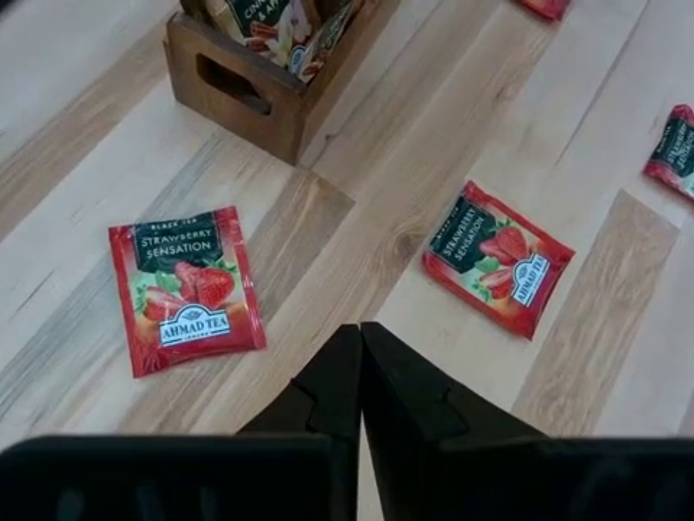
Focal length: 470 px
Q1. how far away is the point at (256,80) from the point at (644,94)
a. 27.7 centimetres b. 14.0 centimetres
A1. a

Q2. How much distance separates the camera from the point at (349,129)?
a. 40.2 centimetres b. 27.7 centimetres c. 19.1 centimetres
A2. b

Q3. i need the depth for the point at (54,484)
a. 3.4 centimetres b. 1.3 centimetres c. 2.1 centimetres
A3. a

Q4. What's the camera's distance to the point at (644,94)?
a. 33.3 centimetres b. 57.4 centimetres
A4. a

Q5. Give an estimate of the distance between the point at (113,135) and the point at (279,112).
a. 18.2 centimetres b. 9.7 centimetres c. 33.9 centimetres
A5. b

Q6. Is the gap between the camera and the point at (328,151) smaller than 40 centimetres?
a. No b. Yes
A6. b

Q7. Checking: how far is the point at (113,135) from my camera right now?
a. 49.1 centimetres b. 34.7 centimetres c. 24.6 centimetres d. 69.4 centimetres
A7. c

